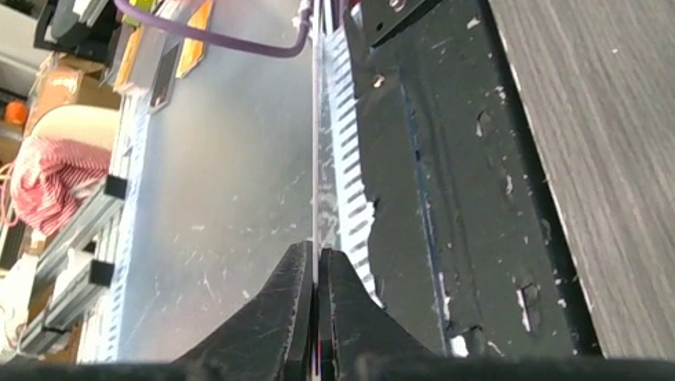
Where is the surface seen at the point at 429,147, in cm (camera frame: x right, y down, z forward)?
(5.0, -2.4, 32.9)

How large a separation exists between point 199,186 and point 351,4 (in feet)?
0.75

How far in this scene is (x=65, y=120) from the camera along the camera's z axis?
5.500ft

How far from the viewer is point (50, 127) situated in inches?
64.81

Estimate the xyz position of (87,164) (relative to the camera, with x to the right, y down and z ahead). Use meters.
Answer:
(-0.703, -0.074, 1.655)

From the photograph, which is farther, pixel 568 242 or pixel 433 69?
pixel 433 69

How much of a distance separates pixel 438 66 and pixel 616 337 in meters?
0.18

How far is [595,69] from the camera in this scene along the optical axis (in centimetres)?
26.4

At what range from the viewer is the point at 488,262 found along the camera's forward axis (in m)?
0.28

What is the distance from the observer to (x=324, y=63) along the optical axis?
0.45m

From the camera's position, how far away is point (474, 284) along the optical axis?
0.28 meters

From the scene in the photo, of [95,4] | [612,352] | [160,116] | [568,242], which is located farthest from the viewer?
[95,4]

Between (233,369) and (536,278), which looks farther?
(536,278)

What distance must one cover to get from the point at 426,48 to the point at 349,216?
0.11 meters

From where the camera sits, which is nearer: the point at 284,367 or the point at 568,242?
the point at 284,367

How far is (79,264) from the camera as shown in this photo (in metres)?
0.73

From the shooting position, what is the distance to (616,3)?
0.873 ft

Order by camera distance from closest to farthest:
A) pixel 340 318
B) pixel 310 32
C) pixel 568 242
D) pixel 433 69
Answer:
pixel 340 318 → pixel 568 242 → pixel 433 69 → pixel 310 32

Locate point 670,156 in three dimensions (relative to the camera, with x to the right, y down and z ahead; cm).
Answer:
(12.5, -1.3, 22.5)

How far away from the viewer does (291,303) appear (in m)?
0.10

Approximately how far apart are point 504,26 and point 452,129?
61 millimetres

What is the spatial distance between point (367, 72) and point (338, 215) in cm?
9.8

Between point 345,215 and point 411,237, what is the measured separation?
0.202ft
